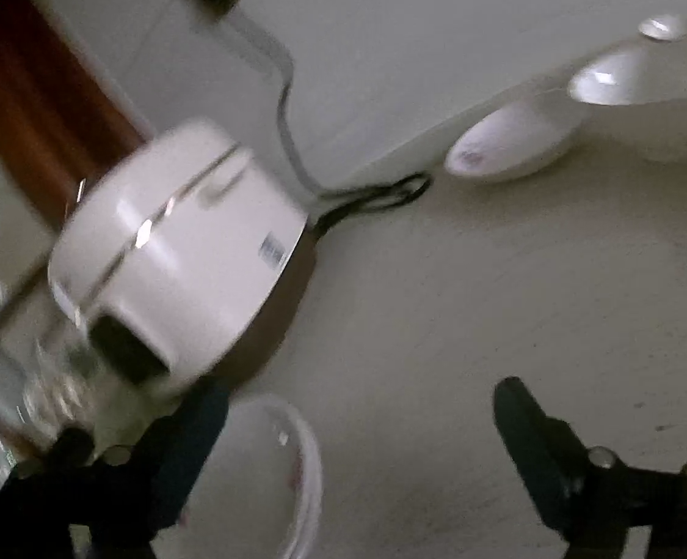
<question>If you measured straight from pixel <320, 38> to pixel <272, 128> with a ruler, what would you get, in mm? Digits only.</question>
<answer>136</answer>
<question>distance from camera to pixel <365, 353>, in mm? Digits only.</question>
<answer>252</answer>
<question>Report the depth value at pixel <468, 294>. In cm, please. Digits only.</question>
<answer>22.5</answer>
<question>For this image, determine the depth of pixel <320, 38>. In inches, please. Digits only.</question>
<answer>14.1</answer>
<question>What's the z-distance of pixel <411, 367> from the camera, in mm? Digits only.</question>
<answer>213</answer>
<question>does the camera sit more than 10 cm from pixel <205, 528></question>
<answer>yep</answer>
